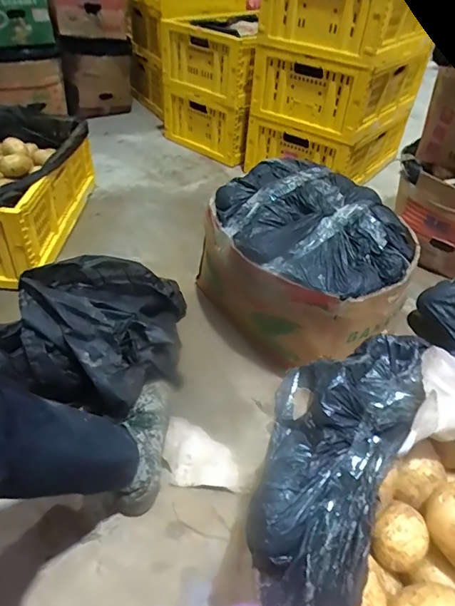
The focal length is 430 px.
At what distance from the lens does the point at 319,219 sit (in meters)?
0.853

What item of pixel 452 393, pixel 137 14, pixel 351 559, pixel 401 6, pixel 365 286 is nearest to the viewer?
pixel 351 559

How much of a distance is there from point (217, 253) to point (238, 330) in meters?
0.187

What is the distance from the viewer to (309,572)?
15.27 inches

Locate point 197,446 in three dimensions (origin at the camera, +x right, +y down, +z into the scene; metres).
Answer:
(-0.053, 0.260, 0.783)

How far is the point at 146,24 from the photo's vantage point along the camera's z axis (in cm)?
192.9

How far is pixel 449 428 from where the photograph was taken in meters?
0.454

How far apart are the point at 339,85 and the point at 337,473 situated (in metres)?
1.247

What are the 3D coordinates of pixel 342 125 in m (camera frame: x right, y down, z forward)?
(0.362, -0.559, 1.363)

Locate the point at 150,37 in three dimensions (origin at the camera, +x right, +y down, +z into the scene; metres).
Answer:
(-0.358, -1.228, 2.004)

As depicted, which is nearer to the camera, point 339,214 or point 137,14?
point 339,214

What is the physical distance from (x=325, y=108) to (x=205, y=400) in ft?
3.384

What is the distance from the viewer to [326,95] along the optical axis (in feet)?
4.457

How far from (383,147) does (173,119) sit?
831 mm

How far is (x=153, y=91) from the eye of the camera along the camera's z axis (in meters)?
1.959

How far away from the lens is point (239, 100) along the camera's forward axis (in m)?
1.529

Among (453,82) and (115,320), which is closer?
(115,320)

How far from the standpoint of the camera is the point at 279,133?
1.521 meters

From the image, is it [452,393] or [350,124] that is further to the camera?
[350,124]

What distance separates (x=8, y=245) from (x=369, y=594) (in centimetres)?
95.3

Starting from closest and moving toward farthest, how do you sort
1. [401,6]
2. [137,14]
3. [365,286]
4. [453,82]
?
[365,286]
[453,82]
[401,6]
[137,14]

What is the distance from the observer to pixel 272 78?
1.428 meters

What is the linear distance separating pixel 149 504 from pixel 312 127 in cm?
123.0
